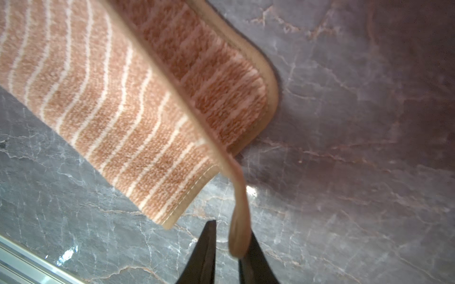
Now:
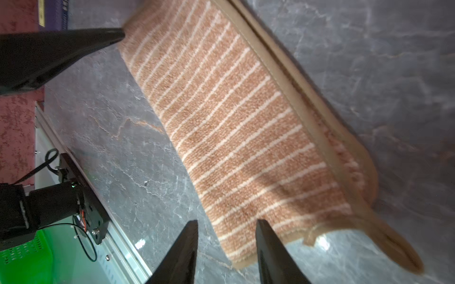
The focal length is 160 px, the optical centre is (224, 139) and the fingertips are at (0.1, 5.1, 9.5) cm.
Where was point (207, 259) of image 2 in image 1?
[117, 215]
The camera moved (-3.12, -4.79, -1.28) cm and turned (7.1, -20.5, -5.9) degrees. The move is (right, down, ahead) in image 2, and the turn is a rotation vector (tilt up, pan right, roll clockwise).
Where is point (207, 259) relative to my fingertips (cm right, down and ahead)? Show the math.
Match in image 1: (117, 215)
Lens distortion: small, but non-square pixels can throw off triangulation
Depth by eye ≈ 17.7 cm
Right of the camera ≈ -1.9 cm
Down from the camera ≈ 12.5 cm
From the fingertips = (right, down, depth) - fingertips = (-1.9, 12.5, 17.7) - (0.1, 5.1, 9.5) = (-2.0, 7.4, 8.2) cm
Is that point where the fingertips would close? no
